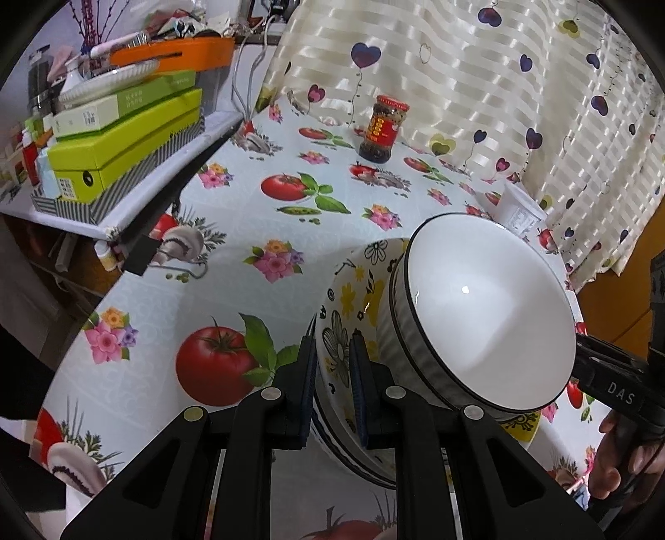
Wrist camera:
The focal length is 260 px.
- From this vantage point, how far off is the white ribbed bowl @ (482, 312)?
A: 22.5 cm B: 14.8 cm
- B
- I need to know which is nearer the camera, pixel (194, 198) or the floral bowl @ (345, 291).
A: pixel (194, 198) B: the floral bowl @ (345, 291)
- B
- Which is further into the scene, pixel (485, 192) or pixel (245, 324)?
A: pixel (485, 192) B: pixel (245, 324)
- A
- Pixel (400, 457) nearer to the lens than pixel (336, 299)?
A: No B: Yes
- B
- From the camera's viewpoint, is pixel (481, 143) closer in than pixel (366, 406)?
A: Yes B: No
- B
